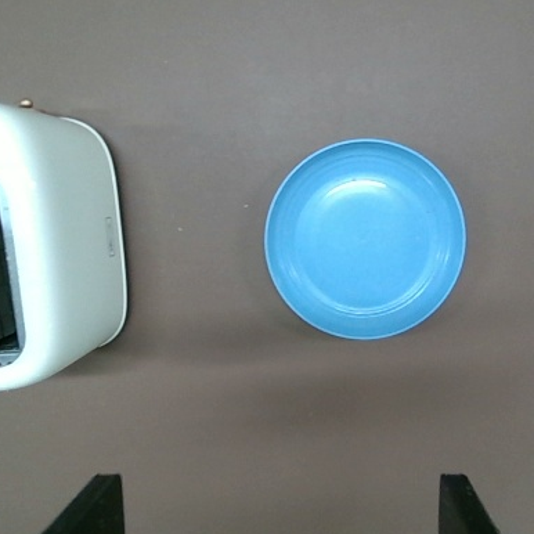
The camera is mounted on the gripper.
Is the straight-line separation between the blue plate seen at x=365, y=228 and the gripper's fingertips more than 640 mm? no
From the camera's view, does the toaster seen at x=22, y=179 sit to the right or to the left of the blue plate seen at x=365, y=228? left
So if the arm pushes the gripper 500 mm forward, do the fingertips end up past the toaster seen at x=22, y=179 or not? yes
